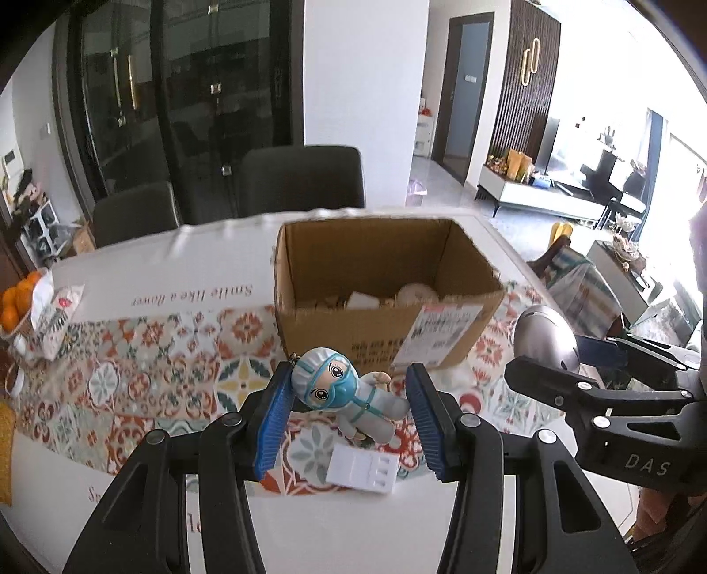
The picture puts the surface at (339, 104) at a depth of 108.0 cm.
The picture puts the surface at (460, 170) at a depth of 289.9 cm.
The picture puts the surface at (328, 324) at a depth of 24.0 cm.
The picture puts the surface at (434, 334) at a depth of 27.8 cm.
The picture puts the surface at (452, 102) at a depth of 259.2 cm.
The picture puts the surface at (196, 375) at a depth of 33.2 cm.
